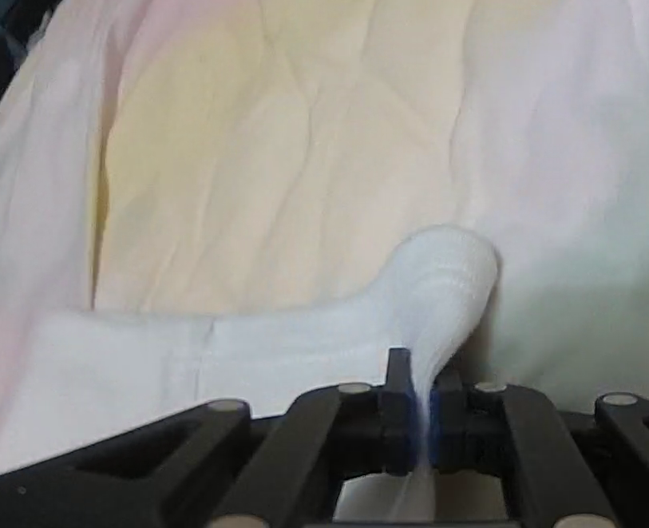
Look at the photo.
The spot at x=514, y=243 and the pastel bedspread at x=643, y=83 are 2.7 inches apart.
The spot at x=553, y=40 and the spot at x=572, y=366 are 4.9 inches apart.
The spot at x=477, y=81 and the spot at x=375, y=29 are 3.0 inches apart.
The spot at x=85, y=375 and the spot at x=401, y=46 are 8.6 inches apart.
